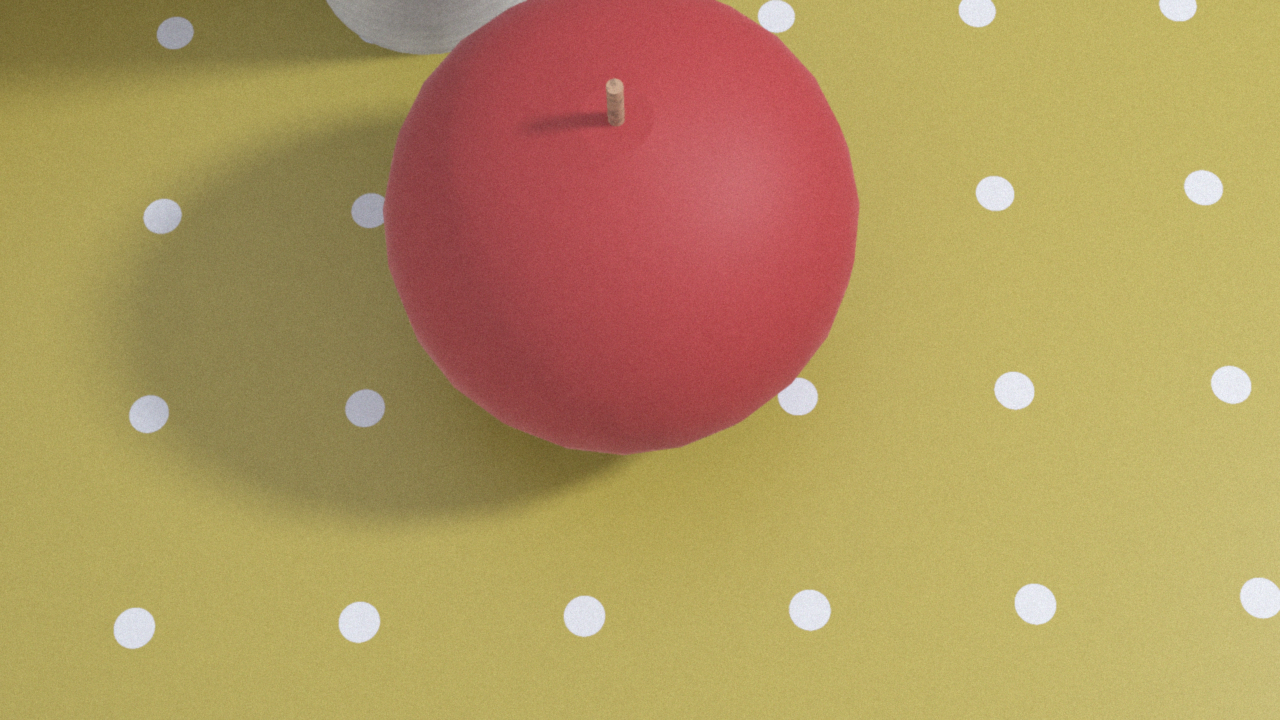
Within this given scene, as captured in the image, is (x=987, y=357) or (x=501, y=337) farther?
(x=987, y=357)

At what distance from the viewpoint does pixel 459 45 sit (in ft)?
0.988

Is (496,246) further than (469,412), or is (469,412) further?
(469,412)

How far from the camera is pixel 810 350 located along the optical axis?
300mm

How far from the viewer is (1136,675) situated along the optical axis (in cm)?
31.9

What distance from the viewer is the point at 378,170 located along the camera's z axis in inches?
13.92

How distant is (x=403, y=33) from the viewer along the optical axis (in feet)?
1.156

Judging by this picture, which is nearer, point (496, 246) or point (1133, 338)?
point (496, 246)

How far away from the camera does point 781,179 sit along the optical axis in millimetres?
280

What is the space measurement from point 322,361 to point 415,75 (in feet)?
0.200

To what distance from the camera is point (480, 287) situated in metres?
0.280

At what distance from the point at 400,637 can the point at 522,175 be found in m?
0.093

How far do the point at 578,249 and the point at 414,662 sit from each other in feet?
0.293

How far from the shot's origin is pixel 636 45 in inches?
11.09

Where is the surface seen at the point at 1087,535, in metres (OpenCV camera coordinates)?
(0.079, 0.031, 0.328)

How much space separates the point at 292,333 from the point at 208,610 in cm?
5.3

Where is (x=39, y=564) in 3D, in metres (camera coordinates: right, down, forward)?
(-0.106, 0.036, 0.328)

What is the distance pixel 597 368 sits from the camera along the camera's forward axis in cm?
28.0

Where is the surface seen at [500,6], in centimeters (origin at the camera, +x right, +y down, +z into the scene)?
(-2.7, -6.7, 35.3)
